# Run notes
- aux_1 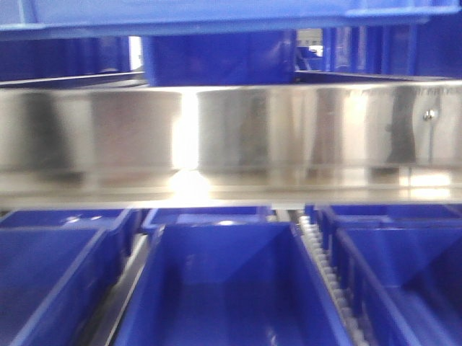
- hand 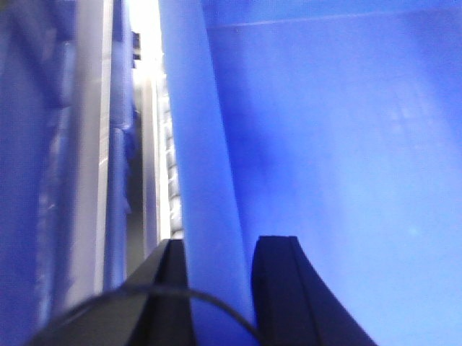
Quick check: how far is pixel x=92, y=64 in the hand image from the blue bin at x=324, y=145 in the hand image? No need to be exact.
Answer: 26cm
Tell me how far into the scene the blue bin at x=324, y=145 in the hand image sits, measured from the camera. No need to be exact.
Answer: 28cm
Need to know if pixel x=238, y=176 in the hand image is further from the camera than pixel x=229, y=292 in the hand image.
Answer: yep
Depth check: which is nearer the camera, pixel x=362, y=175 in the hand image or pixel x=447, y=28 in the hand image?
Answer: pixel x=362, y=175 in the hand image
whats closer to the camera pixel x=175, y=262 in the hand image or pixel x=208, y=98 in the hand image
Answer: pixel x=175, y=262 in the hand image
